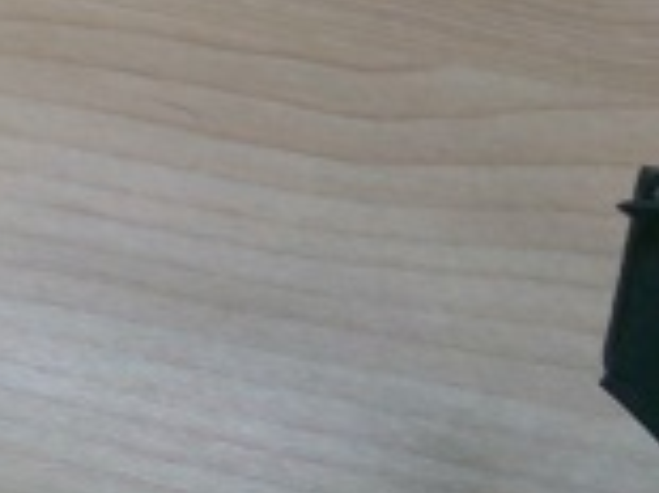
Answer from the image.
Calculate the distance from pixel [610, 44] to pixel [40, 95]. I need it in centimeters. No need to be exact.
Around 10 cm, point to point.

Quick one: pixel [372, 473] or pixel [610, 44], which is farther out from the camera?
Looks like pixel [610, 44].

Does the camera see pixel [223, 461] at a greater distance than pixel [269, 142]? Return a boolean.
false

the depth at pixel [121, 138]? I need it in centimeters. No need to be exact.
Close to 16 cm.

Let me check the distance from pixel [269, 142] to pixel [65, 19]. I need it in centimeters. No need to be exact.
They're about 5 cm apart.

